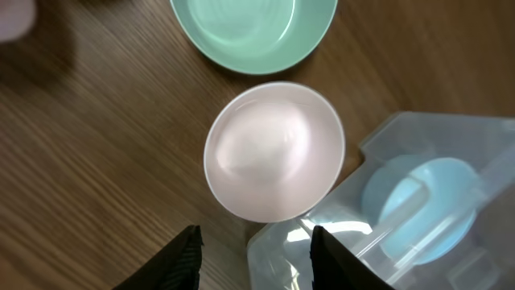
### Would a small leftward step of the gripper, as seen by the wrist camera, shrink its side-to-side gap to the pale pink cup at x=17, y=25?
yes

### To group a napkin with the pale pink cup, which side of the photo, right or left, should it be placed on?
left

